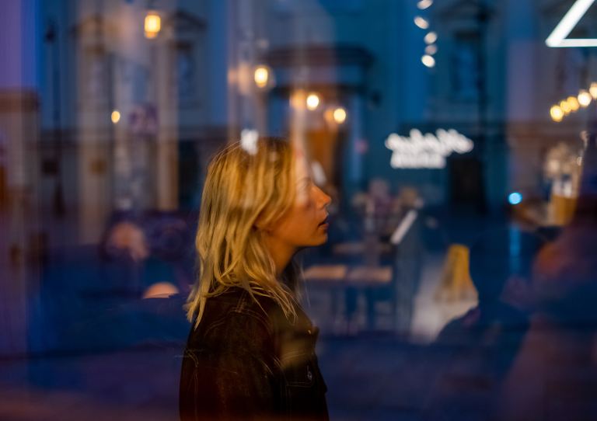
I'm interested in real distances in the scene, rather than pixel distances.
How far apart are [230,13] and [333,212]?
12.1 feet

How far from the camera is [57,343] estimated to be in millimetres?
6004

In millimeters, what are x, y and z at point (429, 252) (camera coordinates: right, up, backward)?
(1500, -485, -8750)

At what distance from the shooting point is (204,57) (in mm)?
11742

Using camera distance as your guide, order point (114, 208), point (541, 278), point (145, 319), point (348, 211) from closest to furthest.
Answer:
point (145, 319), point (541, 278), point (348, 211), point (114, 208)

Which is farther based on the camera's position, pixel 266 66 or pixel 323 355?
pixel 266 66

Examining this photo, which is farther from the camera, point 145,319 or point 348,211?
point 348,211

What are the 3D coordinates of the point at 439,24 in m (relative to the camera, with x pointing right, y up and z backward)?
(1.93, 2.55, -10.46)

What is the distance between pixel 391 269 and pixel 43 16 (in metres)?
8.93

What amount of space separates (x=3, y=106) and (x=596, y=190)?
7.17m

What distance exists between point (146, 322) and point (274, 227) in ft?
4.36

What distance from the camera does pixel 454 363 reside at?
17.4 ft

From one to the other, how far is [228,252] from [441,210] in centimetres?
968

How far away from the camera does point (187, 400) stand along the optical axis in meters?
1.36

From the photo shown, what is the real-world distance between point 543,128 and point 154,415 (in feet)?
21.8

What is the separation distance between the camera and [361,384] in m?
4.77

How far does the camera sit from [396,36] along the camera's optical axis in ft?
36.1

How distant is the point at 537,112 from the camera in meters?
10.0

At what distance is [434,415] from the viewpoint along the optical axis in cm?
412

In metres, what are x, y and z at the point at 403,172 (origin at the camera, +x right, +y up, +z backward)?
(1.41, 0.51, -10.34)

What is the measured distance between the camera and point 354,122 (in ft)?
40.2

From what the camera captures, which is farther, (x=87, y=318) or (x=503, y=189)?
(x=503, y=189)

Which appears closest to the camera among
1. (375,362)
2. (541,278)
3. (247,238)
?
(247,238)
